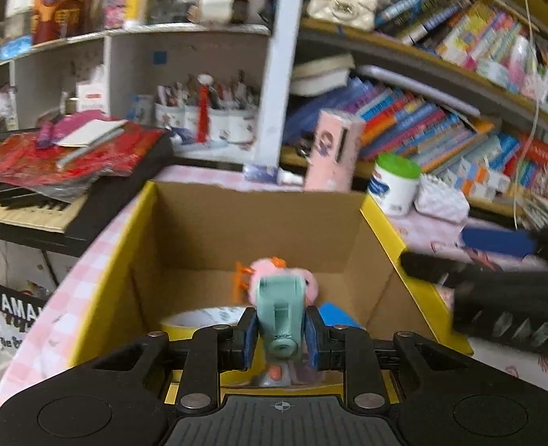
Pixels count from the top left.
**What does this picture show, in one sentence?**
It shows a black gripper in front of an open box with colorful items inside, in a room with shelves of books.

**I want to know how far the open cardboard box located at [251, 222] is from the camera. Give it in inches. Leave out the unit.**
12.5

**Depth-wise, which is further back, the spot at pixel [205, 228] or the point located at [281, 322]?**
spot at pixel [205, 228]

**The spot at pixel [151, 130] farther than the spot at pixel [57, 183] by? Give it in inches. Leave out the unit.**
7.8

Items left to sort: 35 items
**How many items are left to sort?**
There are 35 items left to sort.

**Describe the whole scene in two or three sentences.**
A black gripper is in front of an open box with yellow sides and a brown inside, which holds a few colorful items. The box sits on a light surface with a small dark pattern, with a pink cylindrical container and a white container with a green lid behind it. In the background are shelves with rows of books and a keyboard with red plastic on top of it.

